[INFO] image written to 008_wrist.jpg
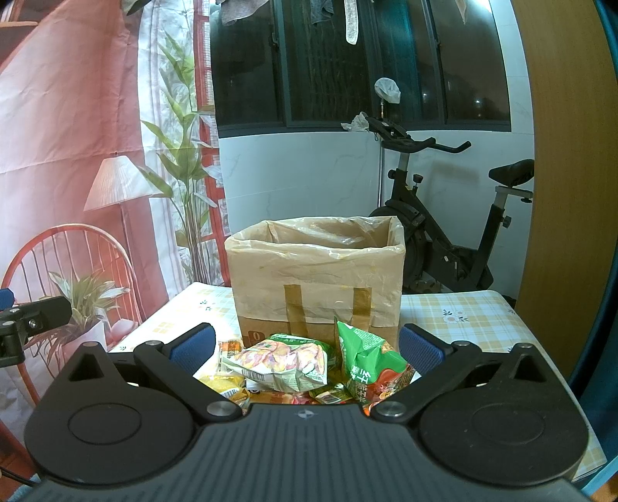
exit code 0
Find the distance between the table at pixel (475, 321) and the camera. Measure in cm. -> 54 cm.
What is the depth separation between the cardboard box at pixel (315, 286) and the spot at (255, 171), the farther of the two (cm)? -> 93 cm.
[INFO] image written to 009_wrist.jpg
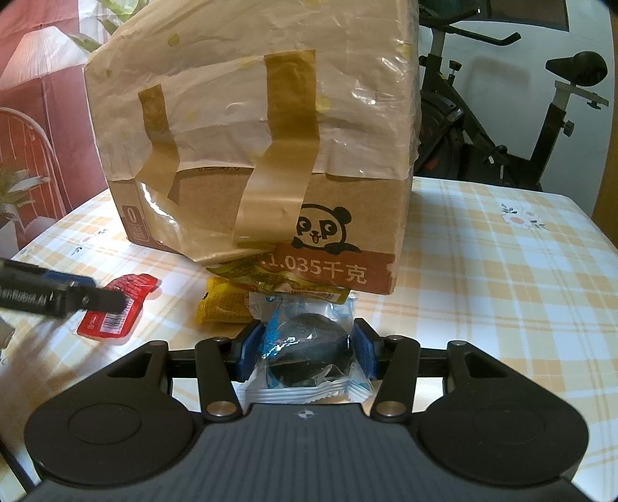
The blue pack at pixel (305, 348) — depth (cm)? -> 11 cm.
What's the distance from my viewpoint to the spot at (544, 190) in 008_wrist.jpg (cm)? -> 58 cm.
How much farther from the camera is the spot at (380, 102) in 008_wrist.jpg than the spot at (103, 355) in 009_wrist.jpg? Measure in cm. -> 156 cm.
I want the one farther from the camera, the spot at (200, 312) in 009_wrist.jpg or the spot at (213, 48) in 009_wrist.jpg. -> The spot at (200, 312) in 009_wrist.jpg.
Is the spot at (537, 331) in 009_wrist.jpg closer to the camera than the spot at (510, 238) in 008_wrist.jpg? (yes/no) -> Yes.
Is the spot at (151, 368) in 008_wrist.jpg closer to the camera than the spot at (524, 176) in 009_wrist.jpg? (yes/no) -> Yes.
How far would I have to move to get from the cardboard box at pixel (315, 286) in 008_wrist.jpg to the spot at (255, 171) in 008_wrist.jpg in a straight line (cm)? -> 108 cm.
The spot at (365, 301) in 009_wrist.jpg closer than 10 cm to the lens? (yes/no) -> No.
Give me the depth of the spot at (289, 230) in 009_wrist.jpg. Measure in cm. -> 13 cm.
